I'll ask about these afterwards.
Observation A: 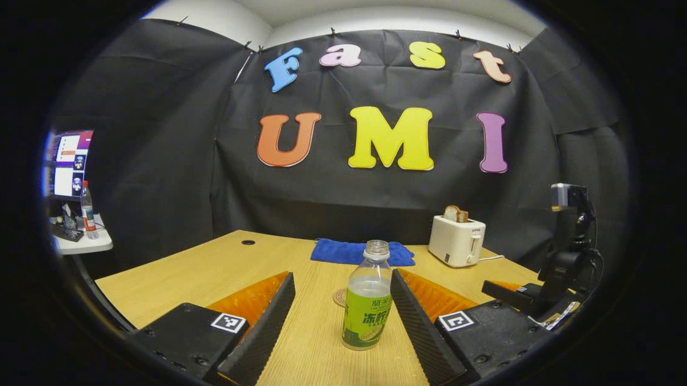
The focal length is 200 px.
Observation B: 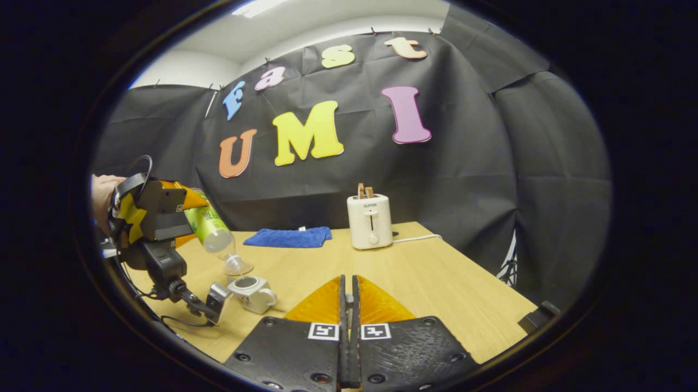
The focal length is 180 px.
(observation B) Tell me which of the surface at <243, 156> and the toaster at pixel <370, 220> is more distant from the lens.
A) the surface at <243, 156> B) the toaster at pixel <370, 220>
A)

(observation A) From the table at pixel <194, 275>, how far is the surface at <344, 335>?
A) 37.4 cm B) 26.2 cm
A)

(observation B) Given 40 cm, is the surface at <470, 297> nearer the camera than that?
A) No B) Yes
B)

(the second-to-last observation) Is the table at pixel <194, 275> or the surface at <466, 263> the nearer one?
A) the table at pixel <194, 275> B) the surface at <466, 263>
A)

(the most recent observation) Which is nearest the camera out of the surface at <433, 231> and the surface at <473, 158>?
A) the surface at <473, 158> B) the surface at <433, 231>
A)

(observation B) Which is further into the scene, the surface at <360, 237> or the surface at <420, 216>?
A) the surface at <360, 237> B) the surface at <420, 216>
B)

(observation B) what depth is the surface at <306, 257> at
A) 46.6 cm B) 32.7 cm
A)

